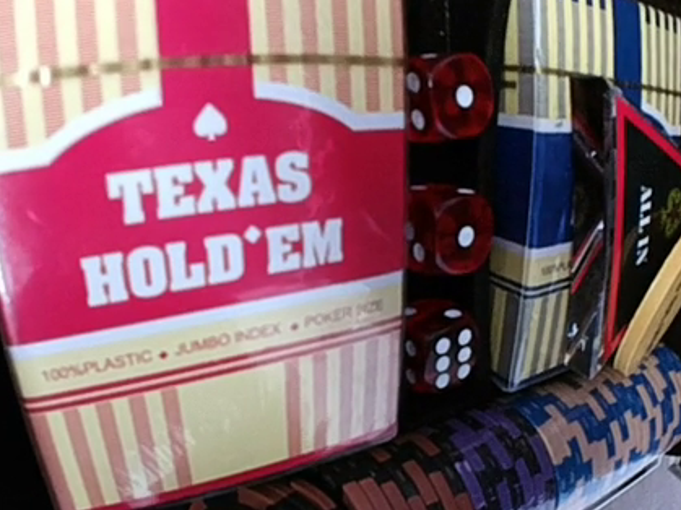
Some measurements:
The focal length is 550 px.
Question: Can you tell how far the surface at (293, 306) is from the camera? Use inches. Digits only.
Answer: 3.3

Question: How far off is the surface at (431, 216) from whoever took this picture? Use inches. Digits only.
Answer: 4.1

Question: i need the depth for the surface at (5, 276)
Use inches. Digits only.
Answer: 2.5

